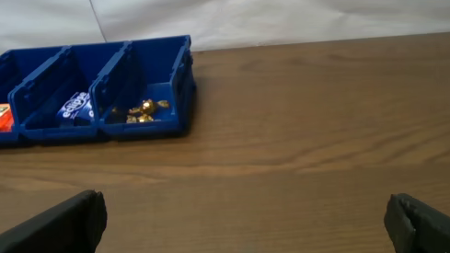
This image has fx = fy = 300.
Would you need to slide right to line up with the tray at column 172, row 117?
no
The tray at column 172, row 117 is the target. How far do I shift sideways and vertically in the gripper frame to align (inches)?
4 to the left; 5 down
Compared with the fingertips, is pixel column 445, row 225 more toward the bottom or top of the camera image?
bottom
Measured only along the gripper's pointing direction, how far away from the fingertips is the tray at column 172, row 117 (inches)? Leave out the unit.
9
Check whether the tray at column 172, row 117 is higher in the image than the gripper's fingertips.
yes
